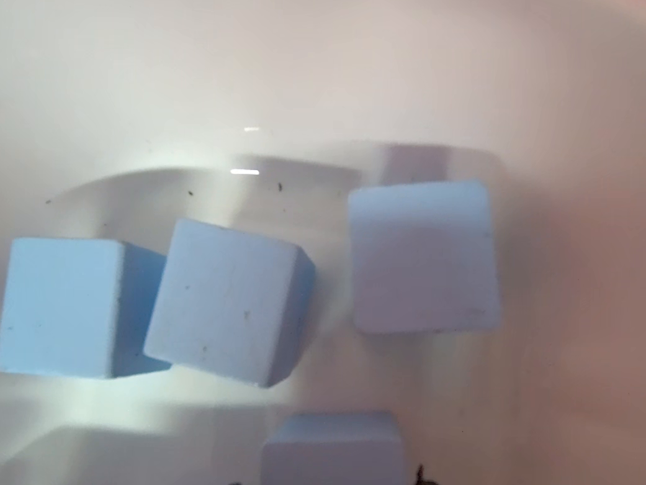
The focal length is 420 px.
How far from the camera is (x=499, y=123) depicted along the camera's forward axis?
8.5cm

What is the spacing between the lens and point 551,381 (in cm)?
10.4

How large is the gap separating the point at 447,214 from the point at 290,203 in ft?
0.16

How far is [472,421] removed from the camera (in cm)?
10.8

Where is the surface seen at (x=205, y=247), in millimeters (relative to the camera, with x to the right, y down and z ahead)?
(-26, 1, 94)

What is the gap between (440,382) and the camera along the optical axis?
0.365 feet

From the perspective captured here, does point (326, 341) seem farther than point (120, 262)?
Yes

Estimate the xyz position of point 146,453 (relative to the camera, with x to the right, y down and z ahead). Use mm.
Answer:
(-51, 57, 117)

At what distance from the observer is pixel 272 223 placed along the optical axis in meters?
0.12

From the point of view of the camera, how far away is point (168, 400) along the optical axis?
4.64 inches

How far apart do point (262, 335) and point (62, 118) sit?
0.213 feet

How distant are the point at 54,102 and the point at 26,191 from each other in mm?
26

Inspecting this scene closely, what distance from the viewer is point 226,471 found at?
0.371ft

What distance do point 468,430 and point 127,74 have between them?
0.373 ft

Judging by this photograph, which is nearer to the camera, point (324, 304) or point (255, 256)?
point (255, 256)

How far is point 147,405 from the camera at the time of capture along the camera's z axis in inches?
4.66

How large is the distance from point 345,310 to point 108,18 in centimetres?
8.2

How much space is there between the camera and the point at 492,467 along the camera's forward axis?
0.345 ft

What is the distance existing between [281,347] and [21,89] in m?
0.07

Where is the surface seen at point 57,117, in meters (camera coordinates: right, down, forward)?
(-0.060, -0.026, 0.097)
